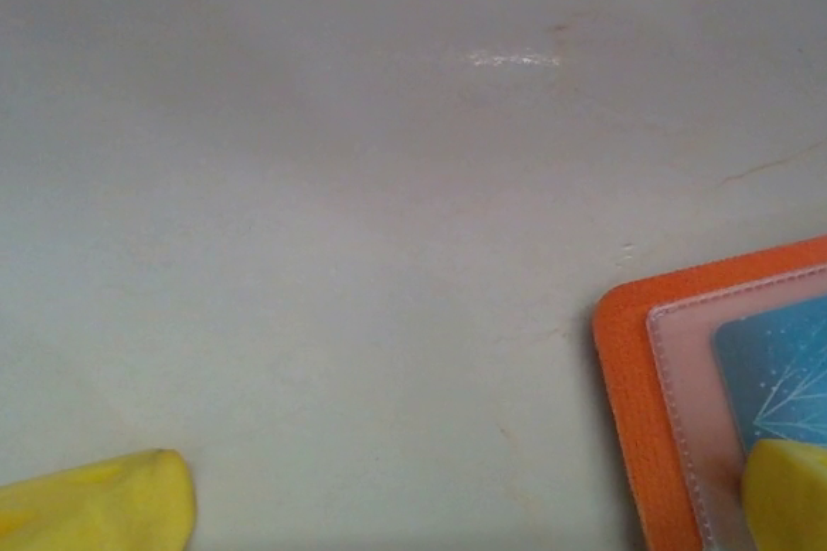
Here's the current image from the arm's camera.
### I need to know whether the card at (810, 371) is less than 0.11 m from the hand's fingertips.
yes

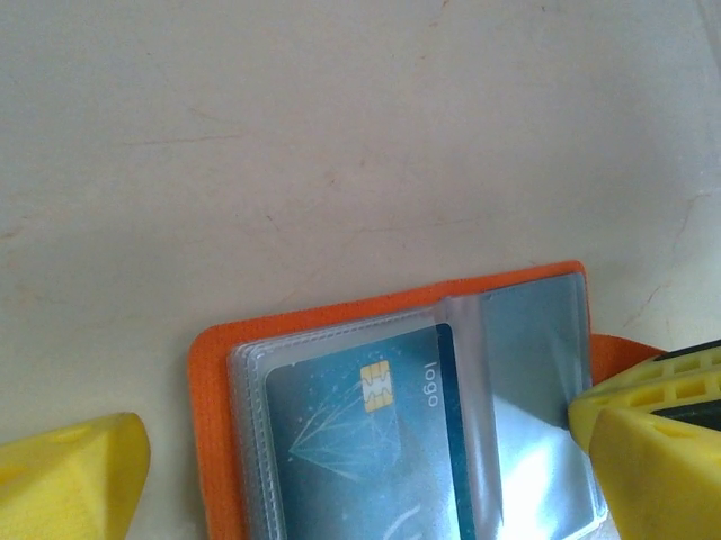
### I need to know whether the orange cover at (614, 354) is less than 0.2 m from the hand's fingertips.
yes

